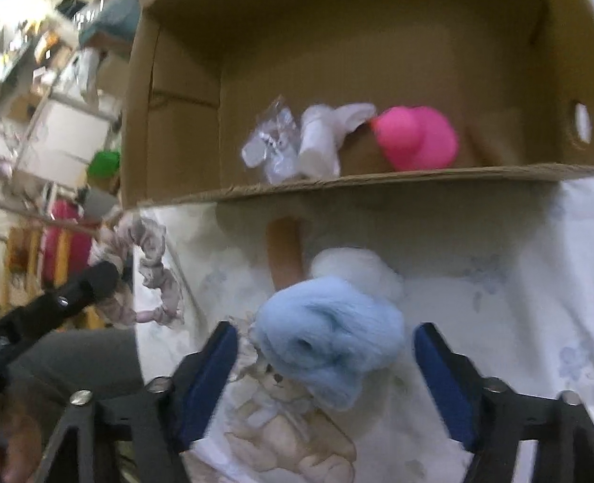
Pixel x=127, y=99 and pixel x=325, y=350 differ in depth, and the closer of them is pixel x=325, y=350.
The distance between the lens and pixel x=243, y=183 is 24.6 cm.
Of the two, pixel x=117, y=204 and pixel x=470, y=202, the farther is pixel x=117, y=204.
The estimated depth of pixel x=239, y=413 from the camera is 18.9 cm.
